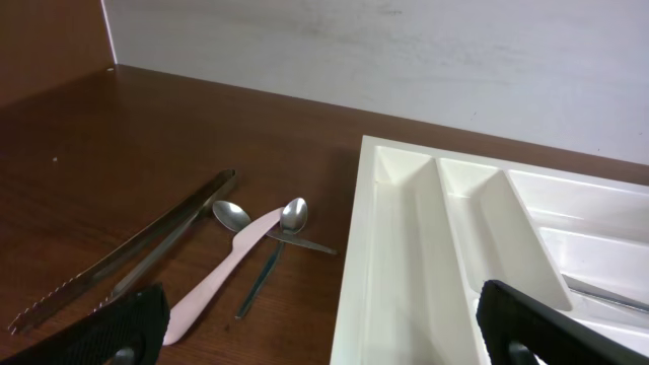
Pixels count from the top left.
Operator: Lining up with the pink knife at column 186, row 310 — what's the left/right and up/down move for the gripper? No need to be exact.
Robot: left 11 cm, then down 13 cm
Operator: left/right distance from the fingertips to the spoon at column 296, row 212
No need to be exact.
Robot: left 3 cm
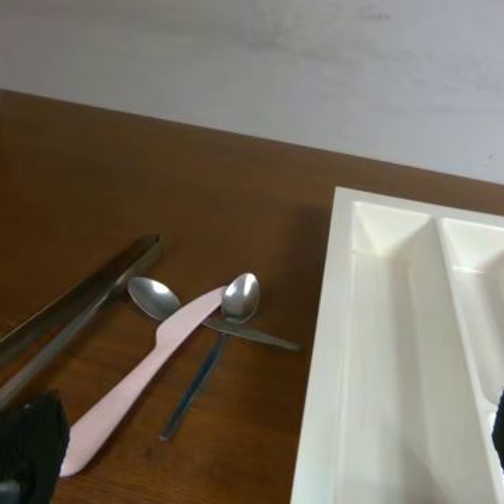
Operator: Lining up with the pale pink utensil at column 91, row 429 — what's the left/right and up/down move for the gripper? No need to be exact.
Robot: left 11 cm, then down 13 cm
Operator: left/right distance from the fingertips to the spoon at column 241, row 298
No need to be exact.
Robot: left 3 cm
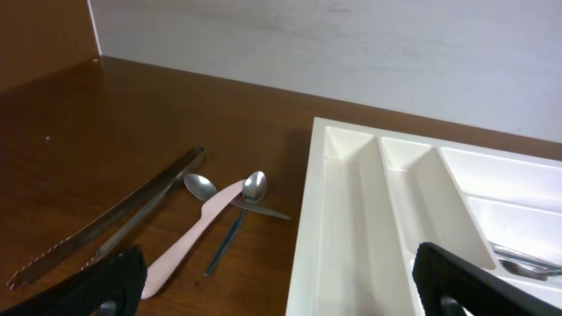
Operator: Lining up with the pink knife at column 161, row 269 — what's the left/right and up/down move for the gripper? No need to be exact.
Robot: left 11 cm, then down 13 cm
Operator: left/right distance from the fingertips to the spoon at column 255, row 188
No need to be exact.
Robot: left 3 cm
